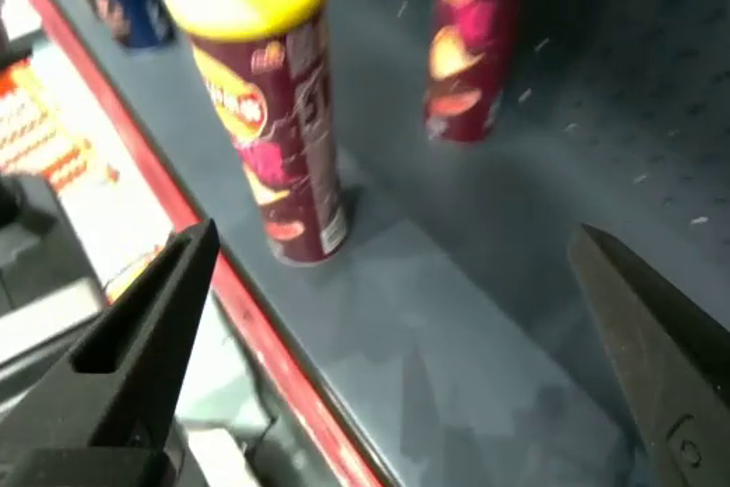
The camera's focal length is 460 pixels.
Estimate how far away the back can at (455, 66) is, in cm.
37.3
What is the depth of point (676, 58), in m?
0.315
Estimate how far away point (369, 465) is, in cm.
29.8
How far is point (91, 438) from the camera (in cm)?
6.4
